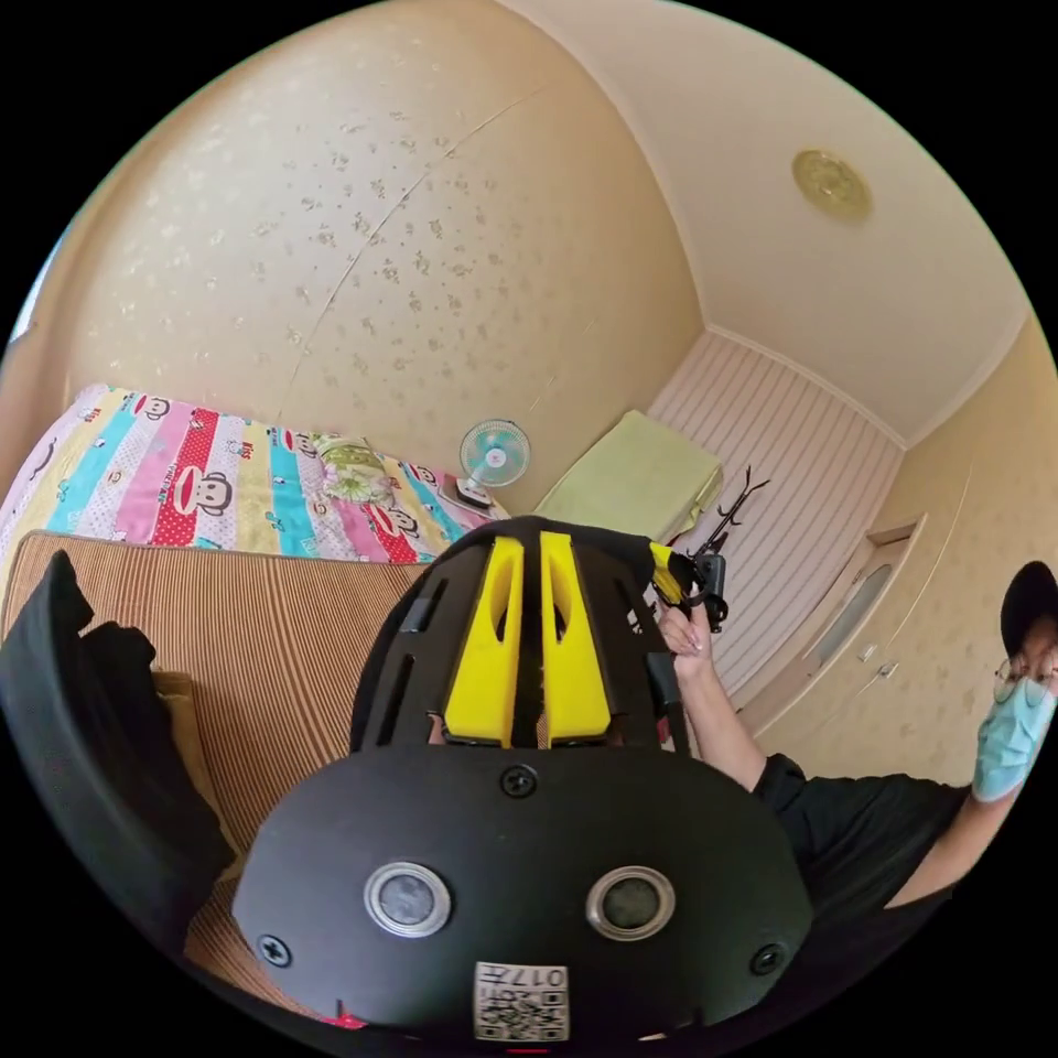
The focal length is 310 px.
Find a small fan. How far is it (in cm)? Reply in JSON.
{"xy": [494, 453], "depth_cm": 153.3}
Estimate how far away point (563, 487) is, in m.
2.557
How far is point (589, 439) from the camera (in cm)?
244.2
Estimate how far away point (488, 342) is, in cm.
139.6
